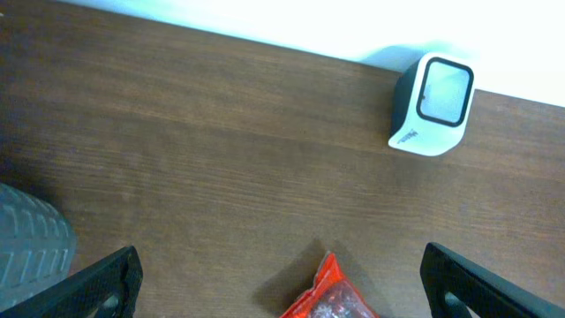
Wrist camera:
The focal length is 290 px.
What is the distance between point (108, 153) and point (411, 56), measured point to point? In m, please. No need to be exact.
Straight line: 0.45m.
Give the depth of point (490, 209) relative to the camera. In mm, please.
The depth is 439mm.
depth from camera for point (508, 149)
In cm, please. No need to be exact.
Its depth is about 48cm.
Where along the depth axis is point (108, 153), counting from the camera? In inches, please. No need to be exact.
Somewhere near 14in.
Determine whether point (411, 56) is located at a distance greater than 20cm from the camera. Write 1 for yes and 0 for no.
1
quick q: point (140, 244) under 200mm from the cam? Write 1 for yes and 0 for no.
0
